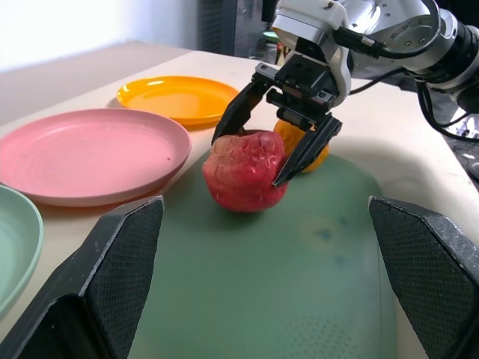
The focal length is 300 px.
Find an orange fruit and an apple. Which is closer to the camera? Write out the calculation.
Orange fruit: at (287, 133), depth ~ 31.5 cm
Apple: at (246, 170), depth ~ 22.8 cm
Compare the depths: 22.8 < 31.5
Closer to the camera: apple
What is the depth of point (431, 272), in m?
0.069
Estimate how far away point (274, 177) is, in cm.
23.3
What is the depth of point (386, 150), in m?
0.421
